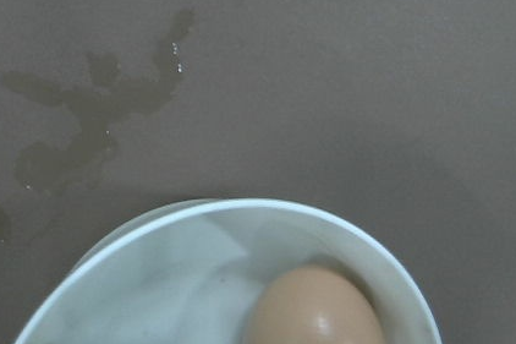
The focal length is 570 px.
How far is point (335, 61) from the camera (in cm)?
19.0
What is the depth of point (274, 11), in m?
0.18
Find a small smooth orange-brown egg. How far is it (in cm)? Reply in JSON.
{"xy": [312, 331], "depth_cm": 15.6}
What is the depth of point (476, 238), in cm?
21.1
